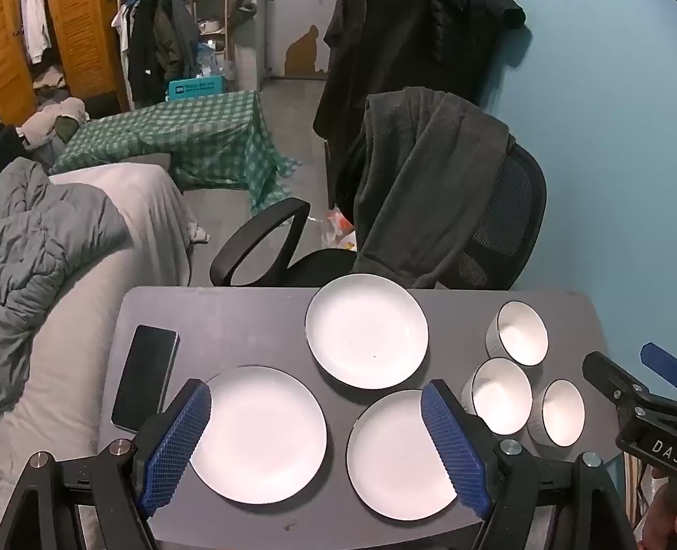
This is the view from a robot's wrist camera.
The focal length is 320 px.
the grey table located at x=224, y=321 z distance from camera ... 0.415 m
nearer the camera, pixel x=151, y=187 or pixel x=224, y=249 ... pixel x=224, y=249
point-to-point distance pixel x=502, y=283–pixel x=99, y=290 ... 0.951 m
